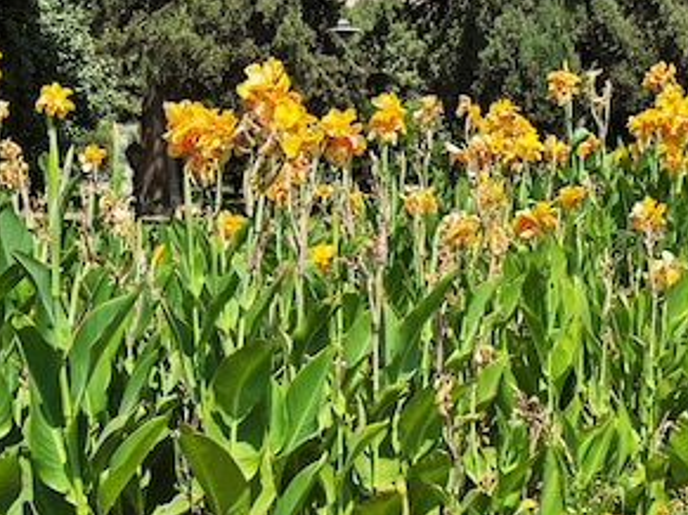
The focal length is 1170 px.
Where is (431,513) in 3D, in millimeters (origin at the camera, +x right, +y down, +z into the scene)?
(218, 639, 2884)

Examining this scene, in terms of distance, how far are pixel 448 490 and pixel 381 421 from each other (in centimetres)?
29

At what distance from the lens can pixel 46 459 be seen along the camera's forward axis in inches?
89.9

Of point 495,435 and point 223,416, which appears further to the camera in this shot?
point 495,435

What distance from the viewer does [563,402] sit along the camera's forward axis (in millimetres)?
3544

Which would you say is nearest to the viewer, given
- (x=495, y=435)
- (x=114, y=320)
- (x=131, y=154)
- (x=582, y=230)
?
(x=114, y=320)

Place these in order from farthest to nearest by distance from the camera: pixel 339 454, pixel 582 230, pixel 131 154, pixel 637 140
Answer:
pixel 131 154
pixel 637 140
pixel 582 230
pixel 339 454

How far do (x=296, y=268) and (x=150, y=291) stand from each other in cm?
38

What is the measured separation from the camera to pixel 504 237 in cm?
368

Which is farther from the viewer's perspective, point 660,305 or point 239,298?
point 660,305

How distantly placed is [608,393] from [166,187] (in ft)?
52.9

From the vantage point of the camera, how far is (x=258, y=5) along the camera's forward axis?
695 inches

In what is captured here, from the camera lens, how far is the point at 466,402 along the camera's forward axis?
316 cm

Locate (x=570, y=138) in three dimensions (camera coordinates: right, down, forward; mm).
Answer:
(1071, -561, 5578)

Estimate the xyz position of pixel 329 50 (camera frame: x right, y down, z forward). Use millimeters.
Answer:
(-257, -3664, 20934)

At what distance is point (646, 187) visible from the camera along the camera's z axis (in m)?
5.40

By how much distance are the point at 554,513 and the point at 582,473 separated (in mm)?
180

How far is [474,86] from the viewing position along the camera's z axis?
15.8 m

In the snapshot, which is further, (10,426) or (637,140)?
(637,140)

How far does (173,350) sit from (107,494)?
58 centimetres

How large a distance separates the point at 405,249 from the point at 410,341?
1441mm

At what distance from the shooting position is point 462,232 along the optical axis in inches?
127

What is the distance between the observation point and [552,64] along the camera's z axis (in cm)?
1485
